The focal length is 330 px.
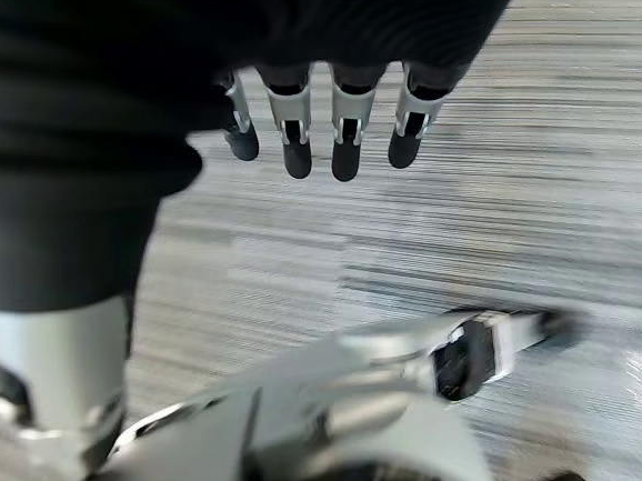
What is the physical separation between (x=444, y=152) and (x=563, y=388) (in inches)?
16.36

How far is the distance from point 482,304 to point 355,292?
208 millimetres

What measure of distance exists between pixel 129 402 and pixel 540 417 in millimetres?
708

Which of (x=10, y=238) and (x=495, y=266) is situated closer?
(x=10, y=238)

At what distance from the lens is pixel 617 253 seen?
501 millimetres

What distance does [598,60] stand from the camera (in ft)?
1.776

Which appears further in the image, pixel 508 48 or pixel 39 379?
pixel 508 48

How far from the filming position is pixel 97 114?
0.171 ft

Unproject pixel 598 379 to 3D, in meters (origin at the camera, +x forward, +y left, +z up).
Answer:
(0.485, -0.415, -0.208)

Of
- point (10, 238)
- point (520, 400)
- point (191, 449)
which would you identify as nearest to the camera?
point (10, 238)

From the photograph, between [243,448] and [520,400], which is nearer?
[243,448]

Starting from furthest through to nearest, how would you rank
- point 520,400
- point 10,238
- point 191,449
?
point 520,400 > point 191,449 > point 10,238

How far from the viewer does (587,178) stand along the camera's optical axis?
0.526 meters

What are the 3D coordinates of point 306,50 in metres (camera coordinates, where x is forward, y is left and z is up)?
(0.065, 0.003, 0.035)

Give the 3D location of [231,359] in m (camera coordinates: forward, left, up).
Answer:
(0.603, 0.162, -0.216)

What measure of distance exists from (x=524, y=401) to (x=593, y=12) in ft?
2.087

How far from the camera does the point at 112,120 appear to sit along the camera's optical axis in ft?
0.175

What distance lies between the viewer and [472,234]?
55.9 centimetres

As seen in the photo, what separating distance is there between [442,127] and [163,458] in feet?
2.002

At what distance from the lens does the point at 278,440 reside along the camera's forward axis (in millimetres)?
137

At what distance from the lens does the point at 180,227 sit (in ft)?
2.299

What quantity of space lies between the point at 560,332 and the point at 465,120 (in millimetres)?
375

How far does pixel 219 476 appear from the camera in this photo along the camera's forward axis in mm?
114
